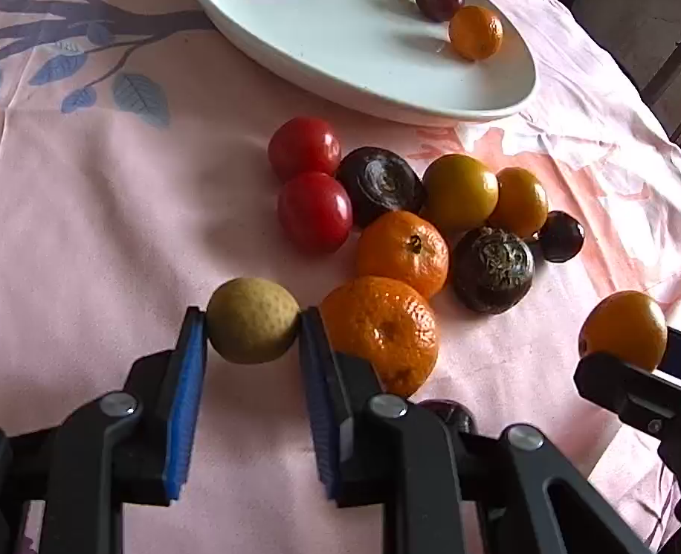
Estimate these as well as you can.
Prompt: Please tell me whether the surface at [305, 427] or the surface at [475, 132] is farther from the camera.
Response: surface at [475, 132]

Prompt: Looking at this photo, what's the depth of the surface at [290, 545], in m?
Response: 0.130

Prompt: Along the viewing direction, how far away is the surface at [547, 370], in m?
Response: 0.200

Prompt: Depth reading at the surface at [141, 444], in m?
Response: 0.074

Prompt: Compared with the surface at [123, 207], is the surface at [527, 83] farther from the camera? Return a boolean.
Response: True

